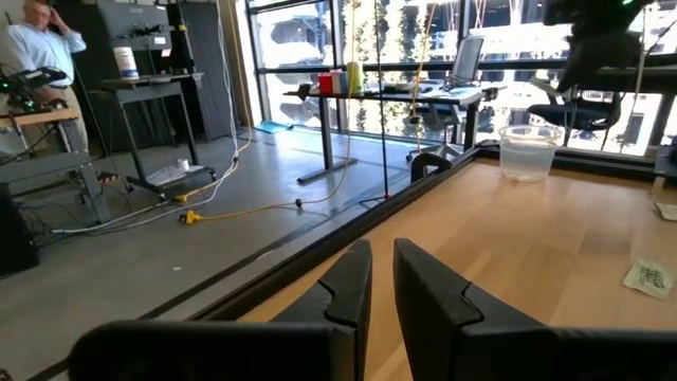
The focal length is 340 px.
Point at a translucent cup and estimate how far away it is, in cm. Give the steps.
Location: (527, 141)
Opposite edges: (529, 126), (529, 181)
Span in the image = 181 - 126 = 55 px
Actual span ≈ 10.3 cm
Depth = focal length · actual span / span in the image = 340 · 10.3 / 55 = 63.7 cm
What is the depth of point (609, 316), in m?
0.319
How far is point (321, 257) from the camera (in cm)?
43.9
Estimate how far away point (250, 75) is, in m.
4.535
